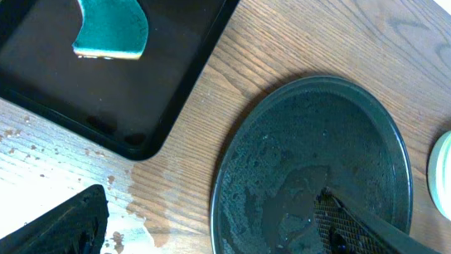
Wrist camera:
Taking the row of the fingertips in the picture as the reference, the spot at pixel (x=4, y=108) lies above it.
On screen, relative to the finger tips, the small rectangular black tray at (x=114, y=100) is higher.
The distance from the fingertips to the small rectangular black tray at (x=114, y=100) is 0.228 m.
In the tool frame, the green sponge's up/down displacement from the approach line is 0.016 m up.
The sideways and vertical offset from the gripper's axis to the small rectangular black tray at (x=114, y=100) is 0.106 m left and 0.052 m down.
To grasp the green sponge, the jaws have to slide left.
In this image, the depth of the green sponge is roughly 0.271 m.
